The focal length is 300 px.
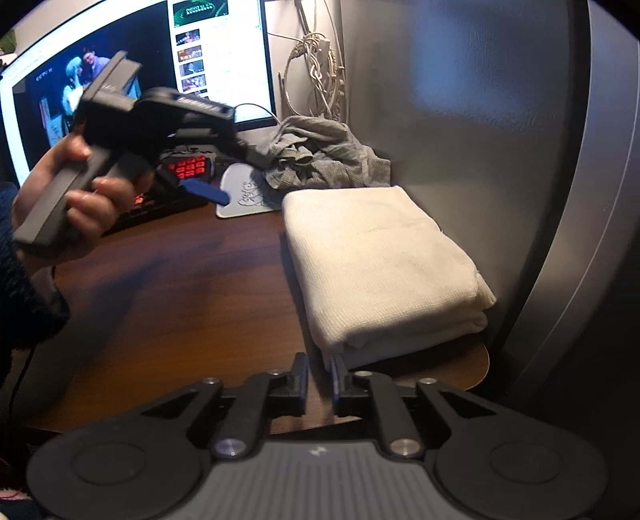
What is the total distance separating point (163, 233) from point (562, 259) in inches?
17.63

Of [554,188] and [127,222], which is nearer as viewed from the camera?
[554,188]

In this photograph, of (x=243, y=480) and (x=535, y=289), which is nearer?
(x=243, y=480)

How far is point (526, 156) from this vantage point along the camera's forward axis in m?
0.133

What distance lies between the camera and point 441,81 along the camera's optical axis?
19.2 cm

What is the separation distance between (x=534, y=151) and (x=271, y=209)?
0.331m

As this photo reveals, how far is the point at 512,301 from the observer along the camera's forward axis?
17.7 cm

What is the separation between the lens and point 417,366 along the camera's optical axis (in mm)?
200

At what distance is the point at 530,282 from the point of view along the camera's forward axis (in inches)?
6.12

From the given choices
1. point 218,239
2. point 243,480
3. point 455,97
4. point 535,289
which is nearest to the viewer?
point 243,480

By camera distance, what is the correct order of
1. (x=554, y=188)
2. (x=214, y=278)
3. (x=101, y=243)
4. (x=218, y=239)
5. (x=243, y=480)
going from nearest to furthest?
1. (x=243, y=480)
2. (x=554, y=188)
3. (x=214, y=278)
4. (x=218, y=239)
5. (x=101, y=243)

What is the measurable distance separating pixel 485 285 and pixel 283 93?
1.754 feet

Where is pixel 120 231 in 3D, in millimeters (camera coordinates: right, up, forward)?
(-336, 99, 413)

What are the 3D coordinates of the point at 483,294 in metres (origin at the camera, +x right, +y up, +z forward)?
(0.116, -0.003, 0.188)

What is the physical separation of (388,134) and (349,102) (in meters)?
0.152

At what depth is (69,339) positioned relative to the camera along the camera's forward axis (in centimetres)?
24.0

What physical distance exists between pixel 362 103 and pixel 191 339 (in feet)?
1.338

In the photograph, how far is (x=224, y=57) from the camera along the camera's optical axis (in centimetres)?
36.1

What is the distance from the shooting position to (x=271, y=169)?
1.236ft

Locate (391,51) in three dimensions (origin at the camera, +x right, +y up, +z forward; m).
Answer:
(0.083, 0.277, 0.255)

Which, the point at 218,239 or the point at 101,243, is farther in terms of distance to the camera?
the point at 101,243

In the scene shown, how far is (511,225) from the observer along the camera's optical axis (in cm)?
16.6

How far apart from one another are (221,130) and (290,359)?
18.1cm
